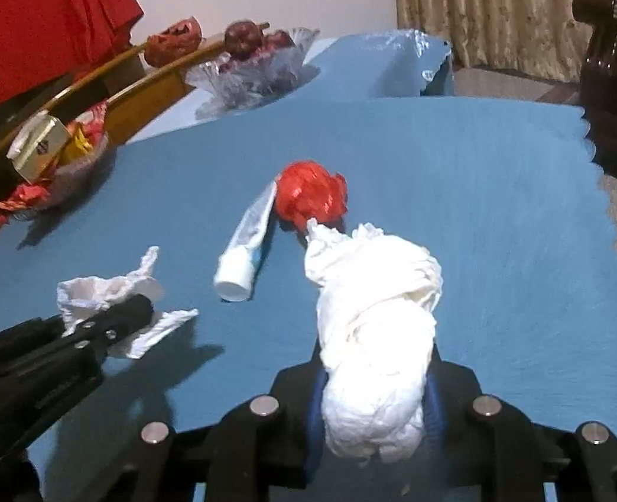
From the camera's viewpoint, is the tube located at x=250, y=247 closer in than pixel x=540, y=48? yes
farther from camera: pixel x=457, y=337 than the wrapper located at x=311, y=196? no
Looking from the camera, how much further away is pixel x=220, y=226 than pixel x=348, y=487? Pixel x=220, y=226 is farther by 19.8 centimetres.
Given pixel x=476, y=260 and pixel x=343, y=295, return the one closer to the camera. pixel x=343, y=295
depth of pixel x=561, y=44 Roughly 133.5 centimetres.
